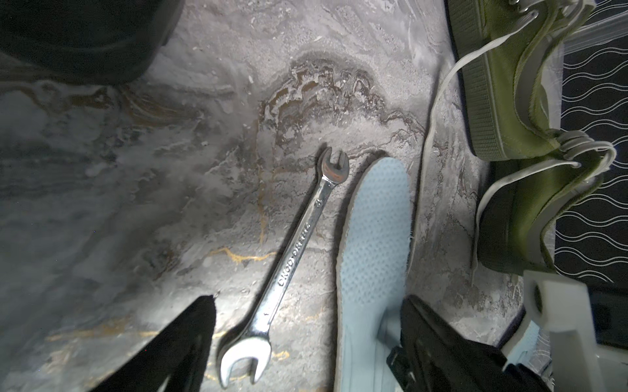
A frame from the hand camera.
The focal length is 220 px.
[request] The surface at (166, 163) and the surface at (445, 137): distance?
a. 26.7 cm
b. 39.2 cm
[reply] a
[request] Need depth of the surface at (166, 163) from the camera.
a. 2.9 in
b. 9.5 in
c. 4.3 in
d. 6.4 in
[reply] c
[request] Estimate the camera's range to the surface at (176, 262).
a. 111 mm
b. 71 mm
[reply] a
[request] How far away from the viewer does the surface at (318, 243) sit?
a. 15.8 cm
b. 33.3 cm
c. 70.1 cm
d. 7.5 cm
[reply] a
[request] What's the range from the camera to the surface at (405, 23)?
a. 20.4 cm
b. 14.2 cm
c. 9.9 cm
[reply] a
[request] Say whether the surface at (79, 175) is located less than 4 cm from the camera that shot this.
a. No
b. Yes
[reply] a
